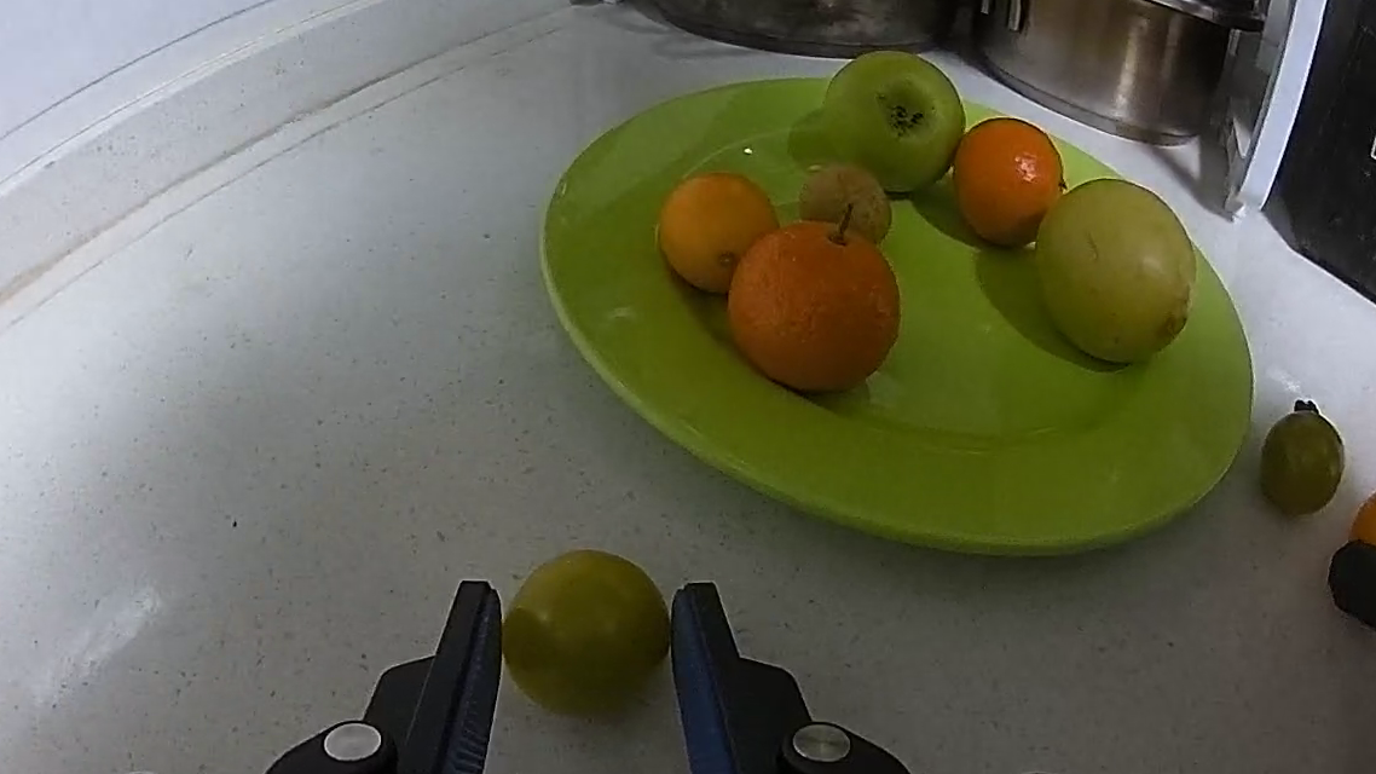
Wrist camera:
narrower than 1 centimetre, the smooth yellow-green fruit @ [583, 633]?
no

distance the smooth yellow-green fruit @ [583, 633] and the larger orange @ [811, 300]
Reply in plain English.
8.5 centimetres or so.

In terms of depth, which comes first from the camera: the large pale green apple @ [892, 109] or the larger orange @ [811, 300]? Reply in plain English.
The larger orange is closer.

Work out which of the smooth yellow-green fruit @ [583, 633] and the lime-green plate @ [987, 437] is closer to the camera. Reply in plain English.
Should be the smooth yellow-green fruit.

